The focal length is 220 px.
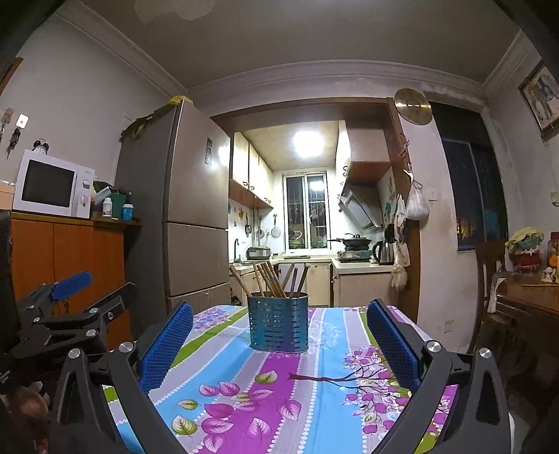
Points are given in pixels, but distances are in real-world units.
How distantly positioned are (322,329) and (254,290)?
4.919ft

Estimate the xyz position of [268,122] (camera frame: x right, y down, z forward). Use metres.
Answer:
(-0.090, -1.016, 1.698)

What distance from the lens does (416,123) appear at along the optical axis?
1255mm

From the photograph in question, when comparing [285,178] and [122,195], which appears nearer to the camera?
[122,195]

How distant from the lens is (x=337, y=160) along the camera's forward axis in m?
2.928

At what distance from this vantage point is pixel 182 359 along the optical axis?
0.396m

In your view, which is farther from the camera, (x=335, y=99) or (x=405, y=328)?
(x=335, y=99)

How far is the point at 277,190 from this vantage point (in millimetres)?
3701

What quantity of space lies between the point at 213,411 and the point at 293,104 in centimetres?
181.8

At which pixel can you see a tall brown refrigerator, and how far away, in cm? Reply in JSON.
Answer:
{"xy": [188, 210], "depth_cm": 102.5}

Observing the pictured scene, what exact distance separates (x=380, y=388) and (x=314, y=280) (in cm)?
282.1

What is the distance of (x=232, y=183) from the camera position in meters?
2.184

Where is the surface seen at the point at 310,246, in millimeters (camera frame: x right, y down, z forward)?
(536, 142, 3660)

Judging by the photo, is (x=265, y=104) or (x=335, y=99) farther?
(x=265, y=104)

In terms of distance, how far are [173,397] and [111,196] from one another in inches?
36.45

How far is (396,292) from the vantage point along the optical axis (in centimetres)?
150.2

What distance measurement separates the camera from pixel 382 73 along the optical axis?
1289 mm

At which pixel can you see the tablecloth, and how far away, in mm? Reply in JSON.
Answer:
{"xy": [279, 395], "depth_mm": 289}

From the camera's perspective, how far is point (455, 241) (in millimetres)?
1174
